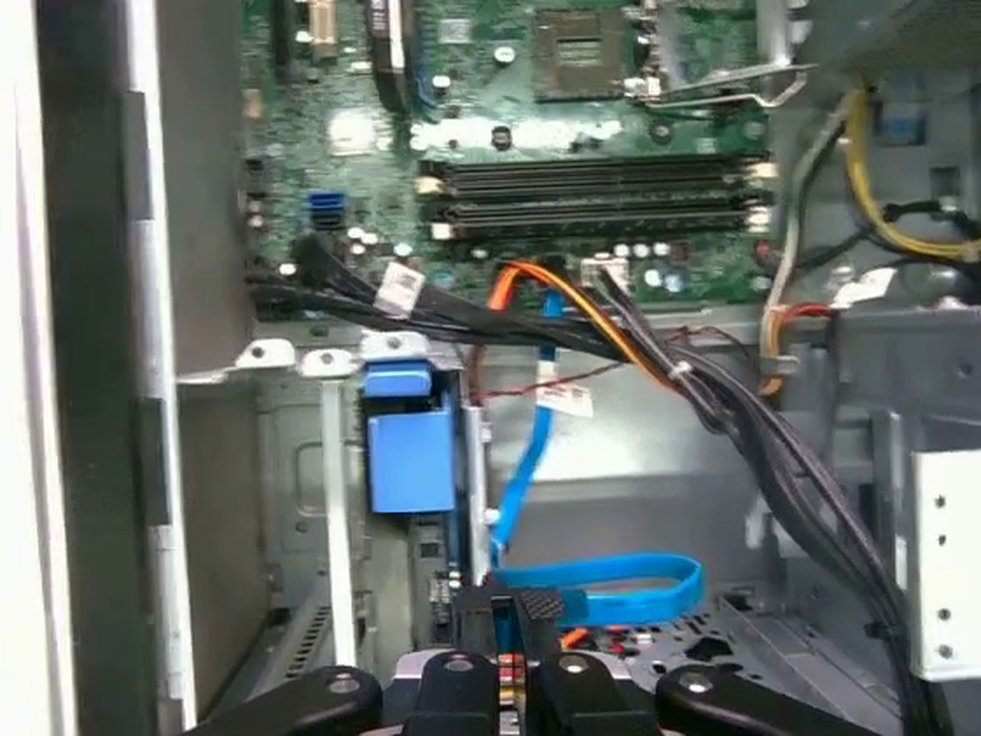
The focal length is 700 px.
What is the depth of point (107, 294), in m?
0.17
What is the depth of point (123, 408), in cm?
16.7
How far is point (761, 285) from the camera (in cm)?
32.6
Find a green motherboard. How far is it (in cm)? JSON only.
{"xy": [507, 147], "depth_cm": 32.4}
